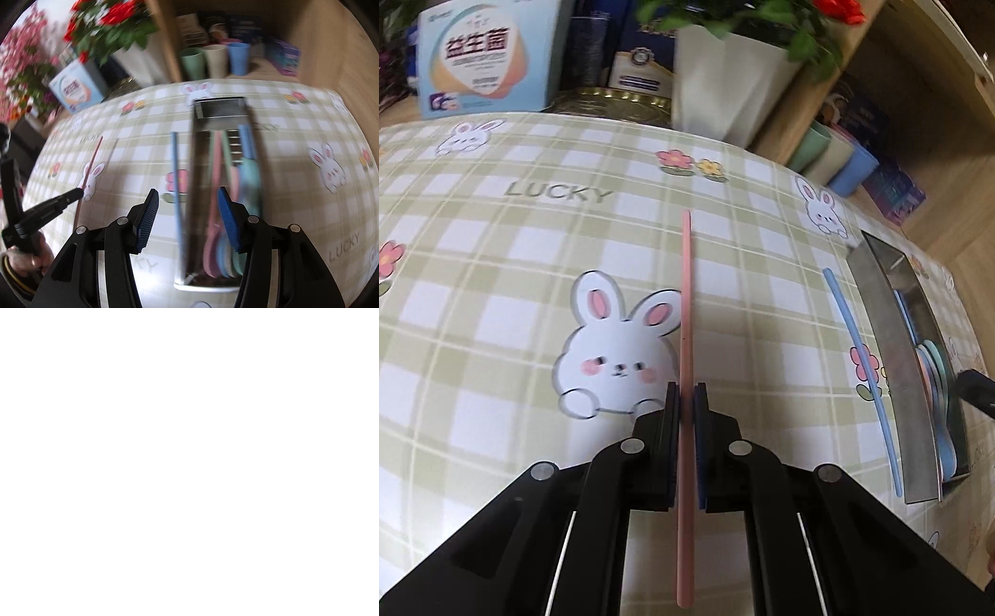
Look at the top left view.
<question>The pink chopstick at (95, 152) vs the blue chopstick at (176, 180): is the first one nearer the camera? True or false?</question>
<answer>false</answer>
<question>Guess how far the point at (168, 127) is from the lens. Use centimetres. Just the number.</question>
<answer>28.4</answer>
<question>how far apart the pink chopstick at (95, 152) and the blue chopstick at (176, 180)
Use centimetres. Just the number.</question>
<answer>22.0</answer>
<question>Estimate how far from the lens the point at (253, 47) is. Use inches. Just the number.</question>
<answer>17.4</answer>
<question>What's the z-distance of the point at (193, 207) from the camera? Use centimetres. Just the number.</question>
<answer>19.0</answer>
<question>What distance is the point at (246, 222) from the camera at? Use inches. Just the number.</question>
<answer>2.9</answer>
